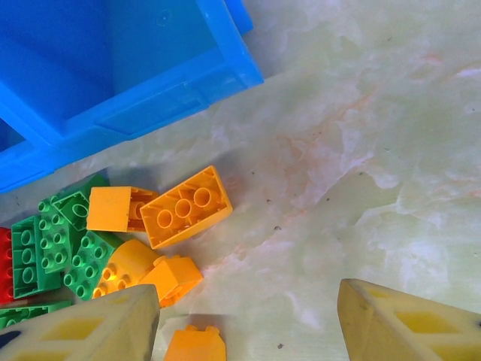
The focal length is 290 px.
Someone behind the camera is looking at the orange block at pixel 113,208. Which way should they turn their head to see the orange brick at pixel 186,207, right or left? right
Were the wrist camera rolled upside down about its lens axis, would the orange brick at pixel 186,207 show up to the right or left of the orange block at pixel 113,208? left
